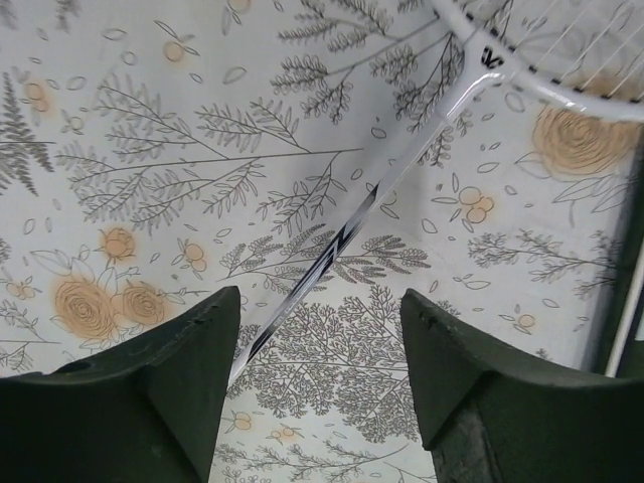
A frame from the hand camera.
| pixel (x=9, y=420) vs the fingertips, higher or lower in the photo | lower |
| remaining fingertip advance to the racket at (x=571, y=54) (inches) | 3 |
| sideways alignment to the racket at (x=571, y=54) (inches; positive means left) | -4 |
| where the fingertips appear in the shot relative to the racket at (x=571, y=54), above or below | below |
